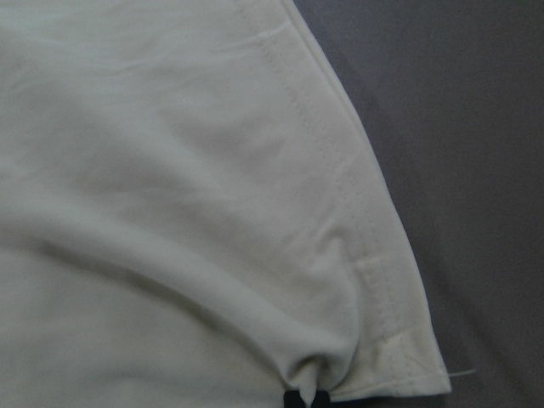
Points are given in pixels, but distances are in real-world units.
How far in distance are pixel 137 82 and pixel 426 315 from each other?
167 millimetres

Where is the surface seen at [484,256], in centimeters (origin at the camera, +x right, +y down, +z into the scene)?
(8.7, 2.2, 16.1)

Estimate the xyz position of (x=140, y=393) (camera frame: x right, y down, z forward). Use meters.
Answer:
(-0.050, 0.071, 0.147)

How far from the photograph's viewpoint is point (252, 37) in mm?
194

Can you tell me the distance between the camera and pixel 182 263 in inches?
6.22

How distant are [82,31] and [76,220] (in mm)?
106

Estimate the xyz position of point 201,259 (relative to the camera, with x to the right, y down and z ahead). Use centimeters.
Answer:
(-2.9, 2.3, 16.0)

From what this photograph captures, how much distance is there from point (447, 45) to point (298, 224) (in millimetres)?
113

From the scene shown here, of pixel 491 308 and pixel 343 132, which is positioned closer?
pixel 491 308

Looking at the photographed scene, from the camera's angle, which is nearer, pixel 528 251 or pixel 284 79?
pixel 528 251

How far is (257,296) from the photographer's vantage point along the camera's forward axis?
0.15 m

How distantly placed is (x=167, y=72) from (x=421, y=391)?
0.578ft

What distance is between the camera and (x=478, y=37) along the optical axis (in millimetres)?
186

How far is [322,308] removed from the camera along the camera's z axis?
0.15 meters

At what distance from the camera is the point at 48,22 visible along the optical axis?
201mm

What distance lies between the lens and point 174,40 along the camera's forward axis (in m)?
0.20

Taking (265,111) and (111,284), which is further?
(265,111)

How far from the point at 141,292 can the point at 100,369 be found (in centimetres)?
3.1

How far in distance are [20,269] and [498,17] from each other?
24.4 centimetres

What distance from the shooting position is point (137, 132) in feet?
0.59

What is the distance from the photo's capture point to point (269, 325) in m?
0.15
